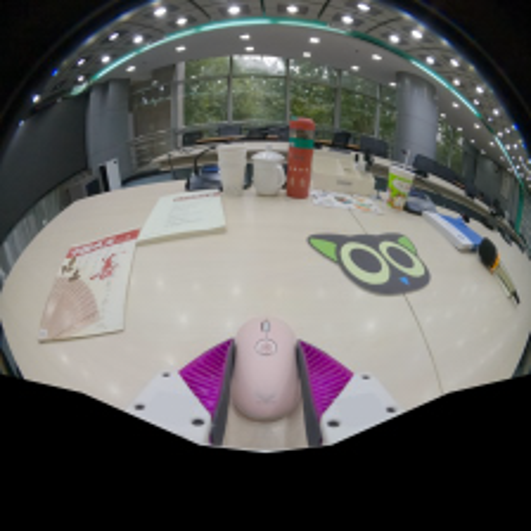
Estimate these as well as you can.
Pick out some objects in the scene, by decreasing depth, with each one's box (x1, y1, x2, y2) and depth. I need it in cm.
- beige tissue box: [313, 149, 375, 197], 60.9 cm
- colorful sticker sheet: [311, 190, 384, 216], 55.4 cm
- white lidded mug: [251, 145, 287, 194], 49.9 cm
- white lidded mug: [216, 145, 247, 197], 46.6 cm
- red bottle: [287, 119, 315, 199], 43.3 cm
- white paper booklet: [137, 190, 225, 242], 42.6 cm
- cat-shaped mouse pad: [308, 232, 431, 296], 31.5 cm

